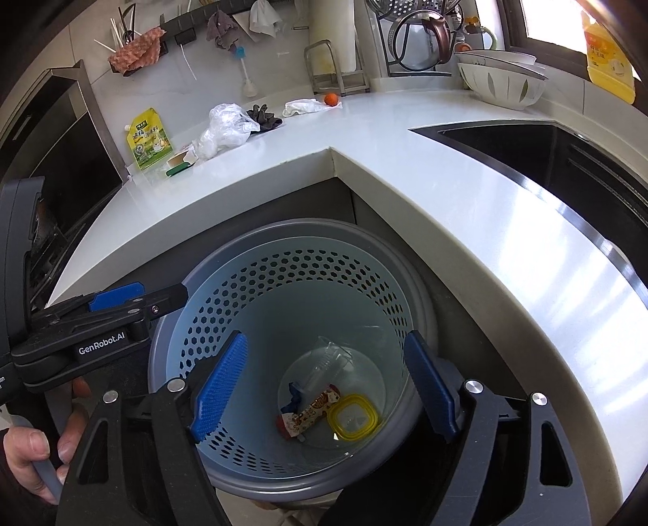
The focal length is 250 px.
How far does the camera sit from the point at 320,250?
about 28.0 cm
Depth to the point at 510,238, please.
about 10.6 cm
Checking: how far is the point at 212,135 from my camera right now?
about 30.2 cm
What is the depth value of the point at 430,120?
about 25.9 cm
